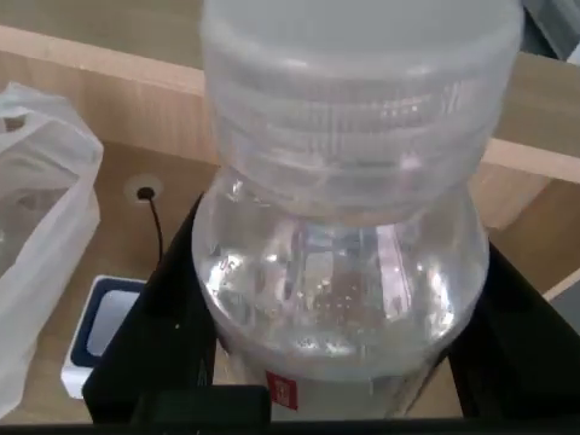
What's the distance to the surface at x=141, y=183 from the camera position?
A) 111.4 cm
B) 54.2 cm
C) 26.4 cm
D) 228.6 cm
B
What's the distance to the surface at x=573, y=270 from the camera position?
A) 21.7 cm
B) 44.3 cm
B
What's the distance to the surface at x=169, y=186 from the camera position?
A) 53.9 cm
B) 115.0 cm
A
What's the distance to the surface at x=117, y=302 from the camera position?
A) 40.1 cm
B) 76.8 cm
A
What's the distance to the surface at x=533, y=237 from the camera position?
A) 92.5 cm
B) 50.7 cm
B
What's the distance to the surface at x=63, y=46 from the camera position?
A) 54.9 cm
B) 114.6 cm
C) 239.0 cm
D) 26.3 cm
D
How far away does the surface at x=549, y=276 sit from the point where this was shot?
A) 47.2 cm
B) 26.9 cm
A
